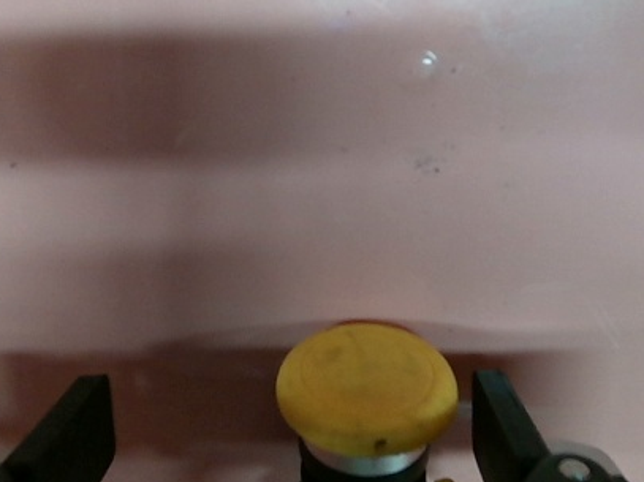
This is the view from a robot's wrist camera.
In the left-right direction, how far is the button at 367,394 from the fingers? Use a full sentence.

Seen from the wrist camera, the button at 367,394 is offset from the fingertips by 0.7 inches right.

